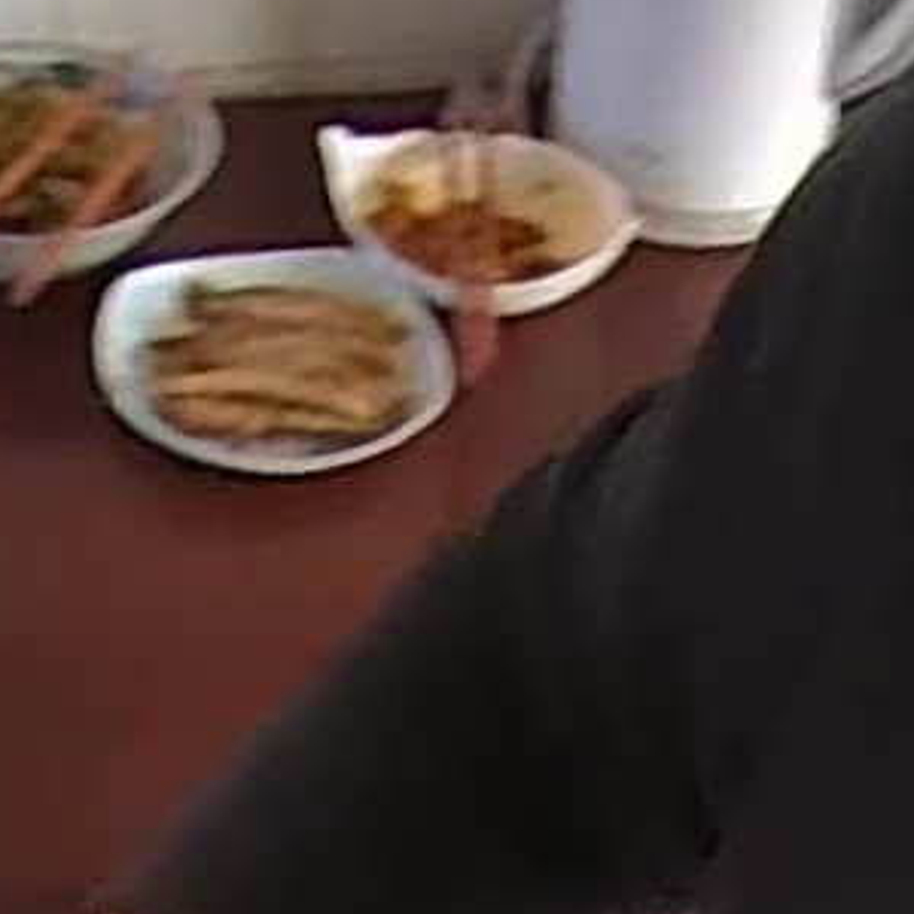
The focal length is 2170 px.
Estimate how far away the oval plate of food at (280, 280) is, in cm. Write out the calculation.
Opposite edges: (95, 384), (452, 350)
Real size ≈ 17.9 cm
Size in the image = √((452 − 95)² + (384 − 350)²) = 359 px
Distance from the camera = focal length × real size ÷ size in the image = 2170 × 17.9 ÷ 359 = 108.2 cm
